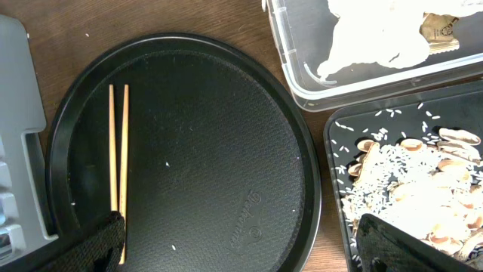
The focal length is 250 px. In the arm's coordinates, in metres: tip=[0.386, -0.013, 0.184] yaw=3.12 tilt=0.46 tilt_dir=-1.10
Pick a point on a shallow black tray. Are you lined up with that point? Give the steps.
Shallow black tray: pixel (223, 177)
Spot straight below the gripper: (277, 162)
Error right in the picture ≈ -0.064 m
Error up in the picture ≈ -0.021 m
Picture right, in the arm's axes = (cos(yaw), sin(yaw)) = (cos(3.12), sin(3.12)) = (-1.000, 0.022)
Picture up, in the arm's axes = (-sin(yaw), cos(yaw)) = (-0.022, -1.000)
Move = error right · picture right + error up · picture up = -0.064 · (-1.000, 0.022) + (-0.021) · (-0.022, -1.000) = (0.064, 0.020) m
Target = tip + move = (0.386, -0.013) + (0.064, 0.020) = (0.450, 0.007) m
Distance to move = √(0.064² + 0.020²) = 0.067 m
Lined up (within 0.02 m)? 0.067 ≥ 0.02, so no
